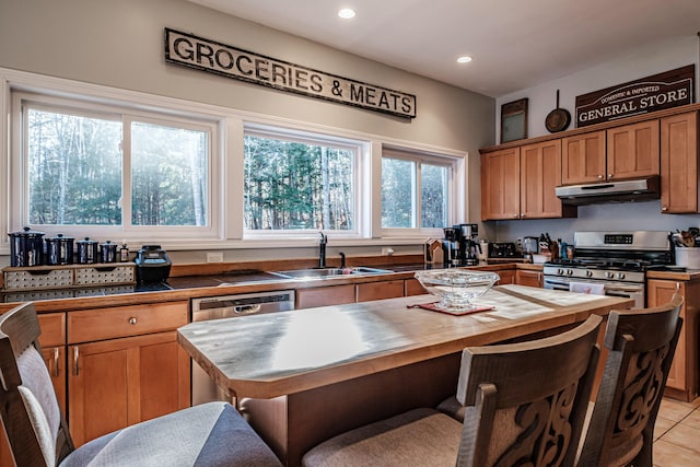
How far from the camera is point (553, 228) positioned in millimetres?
4191

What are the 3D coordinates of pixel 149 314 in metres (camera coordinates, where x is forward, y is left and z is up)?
(2.01, 1.01, -0.41)

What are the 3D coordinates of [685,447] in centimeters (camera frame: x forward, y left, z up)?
(219, -183, -117)

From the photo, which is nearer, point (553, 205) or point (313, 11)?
point (313, 11)

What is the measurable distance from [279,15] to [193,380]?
2490 millimetres

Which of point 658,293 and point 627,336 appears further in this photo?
point 658,293

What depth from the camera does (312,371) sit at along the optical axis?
859 millimetres

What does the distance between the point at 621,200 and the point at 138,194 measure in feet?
12.9

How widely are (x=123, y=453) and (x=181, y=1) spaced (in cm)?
274

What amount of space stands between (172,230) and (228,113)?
0.92 m

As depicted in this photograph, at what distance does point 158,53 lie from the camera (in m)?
2.62

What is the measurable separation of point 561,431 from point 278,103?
2.88m

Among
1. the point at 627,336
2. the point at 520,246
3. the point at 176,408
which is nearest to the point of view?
the point at 627,336

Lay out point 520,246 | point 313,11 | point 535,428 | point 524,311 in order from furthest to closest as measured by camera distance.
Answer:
point 520,246 → point 313,11 → point 524,311 → point 535,428

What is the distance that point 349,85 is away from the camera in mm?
3488

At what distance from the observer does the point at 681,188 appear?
311cm

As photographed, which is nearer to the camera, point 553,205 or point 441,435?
point 441,435

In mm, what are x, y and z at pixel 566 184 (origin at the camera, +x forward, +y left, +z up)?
(3812, -2052, 468)

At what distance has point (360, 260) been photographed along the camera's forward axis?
3564 mm

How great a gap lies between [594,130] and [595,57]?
2.24 feet

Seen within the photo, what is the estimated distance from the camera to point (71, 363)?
1826 mm

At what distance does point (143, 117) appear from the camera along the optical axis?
269 cm

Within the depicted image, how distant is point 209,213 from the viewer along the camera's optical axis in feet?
9.70
